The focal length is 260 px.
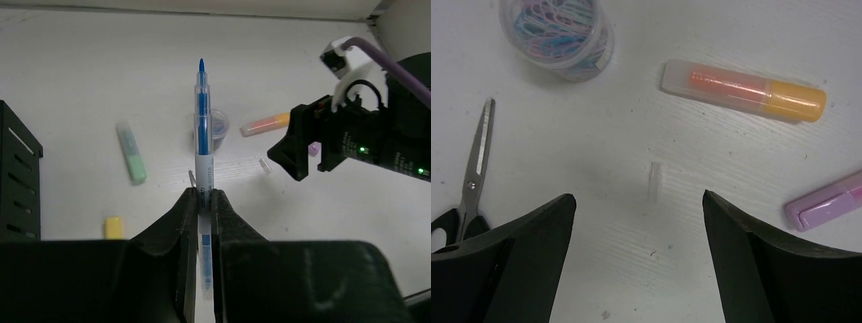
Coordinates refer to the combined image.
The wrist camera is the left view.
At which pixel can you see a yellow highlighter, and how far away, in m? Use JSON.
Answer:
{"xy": [113, 227], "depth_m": 0.396}

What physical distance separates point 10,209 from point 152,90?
1.058 feet

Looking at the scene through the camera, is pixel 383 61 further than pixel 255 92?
No

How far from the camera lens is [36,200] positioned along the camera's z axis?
1.254 ft

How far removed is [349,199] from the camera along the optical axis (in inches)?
20.66

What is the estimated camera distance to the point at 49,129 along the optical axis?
45.0 centimetres

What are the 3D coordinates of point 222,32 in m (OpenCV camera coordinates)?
(0.011, -0.322, 0.636)

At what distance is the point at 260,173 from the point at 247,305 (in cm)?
48.2

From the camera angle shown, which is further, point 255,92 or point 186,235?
point 255,92

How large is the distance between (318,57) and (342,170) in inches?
12.40

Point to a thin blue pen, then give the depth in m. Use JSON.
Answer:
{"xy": [200, 144], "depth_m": 0.133}

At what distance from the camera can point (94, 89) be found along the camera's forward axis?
499mm

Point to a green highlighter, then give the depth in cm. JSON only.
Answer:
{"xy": [131, 152], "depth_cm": 45.1}

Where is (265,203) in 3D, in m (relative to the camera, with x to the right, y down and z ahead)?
(0.087, 0.071, 0.481)

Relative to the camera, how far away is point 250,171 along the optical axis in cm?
50.2

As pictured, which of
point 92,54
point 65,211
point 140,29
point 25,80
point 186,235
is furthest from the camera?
point 140,29

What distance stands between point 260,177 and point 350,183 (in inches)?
7.66

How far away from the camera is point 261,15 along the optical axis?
70.4cm

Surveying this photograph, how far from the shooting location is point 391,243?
506 mm

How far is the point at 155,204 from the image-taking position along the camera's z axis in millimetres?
439
